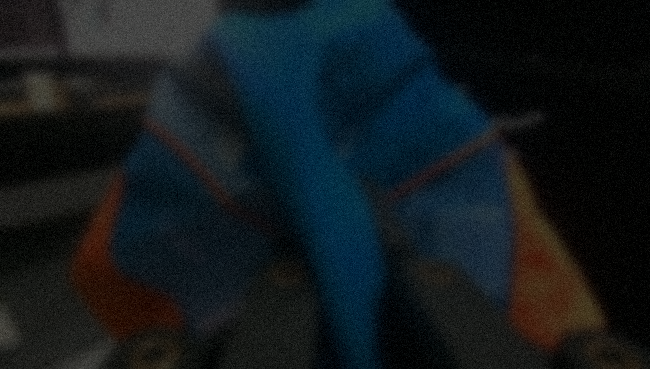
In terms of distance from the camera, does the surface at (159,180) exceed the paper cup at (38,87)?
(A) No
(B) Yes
(A) No
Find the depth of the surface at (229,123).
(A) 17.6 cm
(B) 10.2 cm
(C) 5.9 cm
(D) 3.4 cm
(B) 10.2 cm
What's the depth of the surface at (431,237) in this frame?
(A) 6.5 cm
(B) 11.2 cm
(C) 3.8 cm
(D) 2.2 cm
(B) 11.2 cm
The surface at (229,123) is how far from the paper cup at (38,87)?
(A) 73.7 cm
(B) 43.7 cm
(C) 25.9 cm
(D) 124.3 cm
(D) 124.3 cm
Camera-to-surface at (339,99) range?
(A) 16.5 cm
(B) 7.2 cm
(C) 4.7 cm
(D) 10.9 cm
(D) 10.9 cm
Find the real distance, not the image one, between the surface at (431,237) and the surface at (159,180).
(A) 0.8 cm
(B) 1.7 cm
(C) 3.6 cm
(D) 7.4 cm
(D) 7.4 cm
